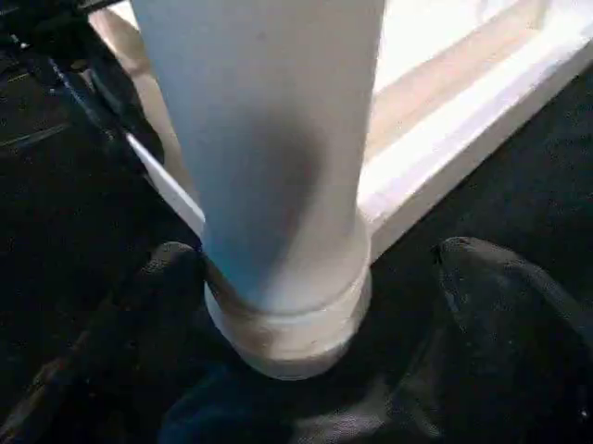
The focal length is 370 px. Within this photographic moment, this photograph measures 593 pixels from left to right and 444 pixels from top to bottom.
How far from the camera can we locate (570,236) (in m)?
0.209

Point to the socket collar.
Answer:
[286,325]

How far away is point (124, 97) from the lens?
0.195 m

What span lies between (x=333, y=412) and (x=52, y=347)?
133mm

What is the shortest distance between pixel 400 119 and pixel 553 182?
10.4cm

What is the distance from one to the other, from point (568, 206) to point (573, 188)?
17mm

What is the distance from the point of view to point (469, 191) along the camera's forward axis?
0.712 ft

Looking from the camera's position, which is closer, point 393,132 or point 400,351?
point 400,351

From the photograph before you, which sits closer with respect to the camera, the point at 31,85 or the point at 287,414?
the point at 287,414

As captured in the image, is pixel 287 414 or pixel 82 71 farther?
pixel 82 71

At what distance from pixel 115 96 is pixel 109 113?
0.034ft

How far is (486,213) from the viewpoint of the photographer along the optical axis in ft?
0.695

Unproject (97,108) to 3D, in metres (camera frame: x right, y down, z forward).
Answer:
(-0.106, -0.062, 0.193)

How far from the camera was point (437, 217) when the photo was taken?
0.206 metres

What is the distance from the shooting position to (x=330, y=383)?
142mm

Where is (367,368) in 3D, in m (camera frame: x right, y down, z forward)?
(0.031, 0.065, 0.163)

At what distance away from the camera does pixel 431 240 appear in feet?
0.655

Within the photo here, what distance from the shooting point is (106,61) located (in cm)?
19.3
